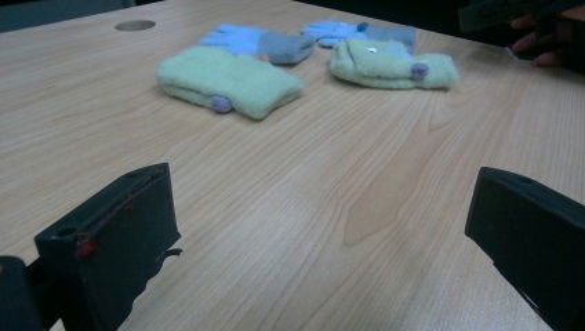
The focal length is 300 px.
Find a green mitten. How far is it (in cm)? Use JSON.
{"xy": [374, 64], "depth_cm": 26.4}
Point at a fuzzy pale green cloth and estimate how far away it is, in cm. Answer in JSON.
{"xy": [203, 75], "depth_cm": 24.1}
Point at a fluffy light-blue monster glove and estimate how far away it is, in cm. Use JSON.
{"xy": [250, 40], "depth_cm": 32.9}
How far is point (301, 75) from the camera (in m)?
0.291
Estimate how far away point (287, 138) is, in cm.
21.2
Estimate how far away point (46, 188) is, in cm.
16.9
